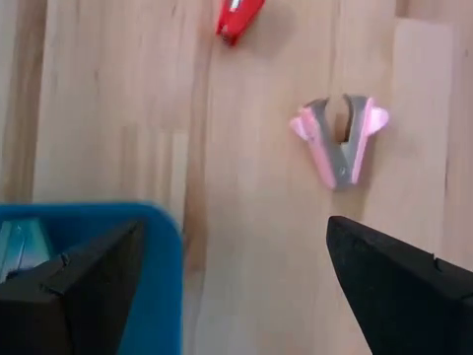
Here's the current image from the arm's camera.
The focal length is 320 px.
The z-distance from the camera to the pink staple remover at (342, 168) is 19.7 cm.
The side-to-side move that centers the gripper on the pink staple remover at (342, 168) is 7.2 cm right.
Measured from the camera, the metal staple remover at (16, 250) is 16.7 cm away.
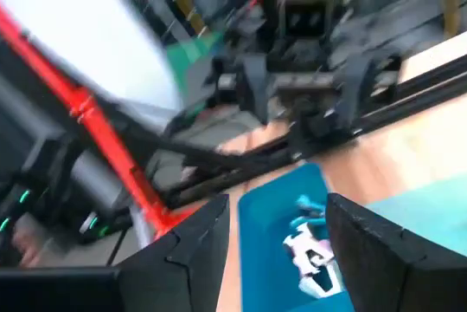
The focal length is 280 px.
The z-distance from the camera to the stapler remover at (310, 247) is 33.5 cm.
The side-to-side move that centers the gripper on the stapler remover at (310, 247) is 5.8 cm right.
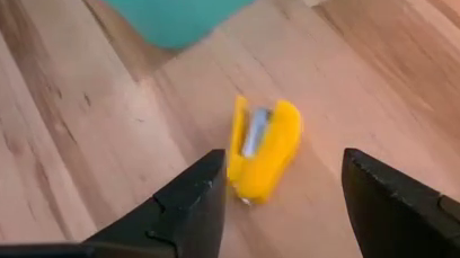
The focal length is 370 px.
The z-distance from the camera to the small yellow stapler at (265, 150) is 13.6 cm.
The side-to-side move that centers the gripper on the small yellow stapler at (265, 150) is 0.6 cm left.
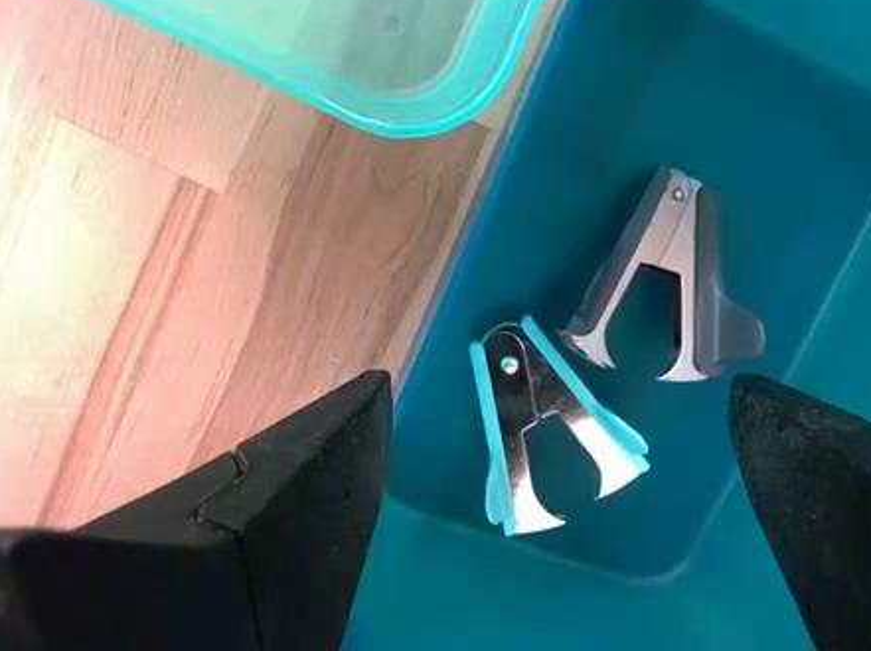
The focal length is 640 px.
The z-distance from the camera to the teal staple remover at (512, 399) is 17.3 cm.
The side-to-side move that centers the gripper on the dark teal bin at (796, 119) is 7.4 cm right.
